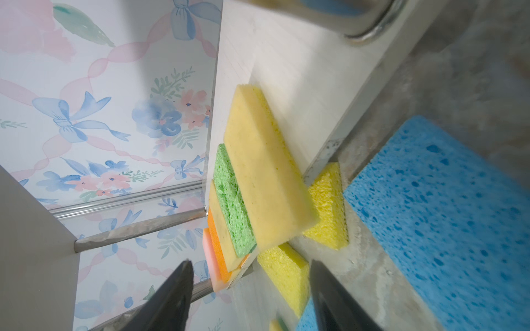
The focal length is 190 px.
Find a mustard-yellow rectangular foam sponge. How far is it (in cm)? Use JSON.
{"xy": [280, 208], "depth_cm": 12.9}
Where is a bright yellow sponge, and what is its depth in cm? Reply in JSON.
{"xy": [328, 232], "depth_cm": 18.2}
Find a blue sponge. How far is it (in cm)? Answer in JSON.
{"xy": [442, 209], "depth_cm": 10.7}
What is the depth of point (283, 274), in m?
0.28
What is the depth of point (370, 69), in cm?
8.4
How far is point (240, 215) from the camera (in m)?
0.20
